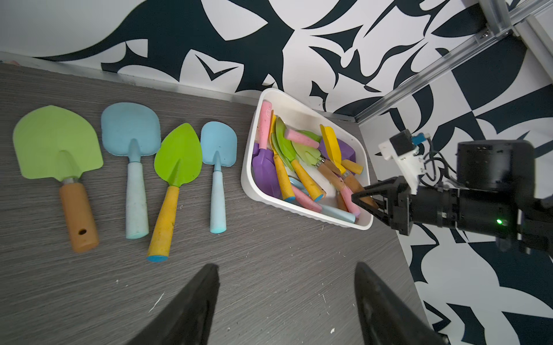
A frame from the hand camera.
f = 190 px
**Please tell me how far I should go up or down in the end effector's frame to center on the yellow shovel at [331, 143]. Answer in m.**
The gripper's vertical error to the yellow shovel at [331, 143], expressed in its own frame, is 0.072 metres down.

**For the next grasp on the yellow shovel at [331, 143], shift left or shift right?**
I'm going with right.

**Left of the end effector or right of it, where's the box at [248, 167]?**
Confirmed: left.

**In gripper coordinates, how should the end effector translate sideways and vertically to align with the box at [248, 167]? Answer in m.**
The in-plane displacement from the gripper axis to the box at [248, 167] amounts to 0.058 metres left and 0.065 metres down.

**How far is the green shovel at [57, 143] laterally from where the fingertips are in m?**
0.302 metres left, more or less.

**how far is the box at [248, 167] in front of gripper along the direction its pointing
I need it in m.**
Looks like 0.237 metres.

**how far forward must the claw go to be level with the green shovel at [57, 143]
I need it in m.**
The green shovel at [57, 143] is 0.182 metres ahead.

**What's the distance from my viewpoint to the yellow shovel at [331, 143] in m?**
The yellow shovel at [331, 143] sits about 0.455 metres away.

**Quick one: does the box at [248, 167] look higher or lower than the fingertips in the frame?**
The box at [248, 167] is higher in the frame.

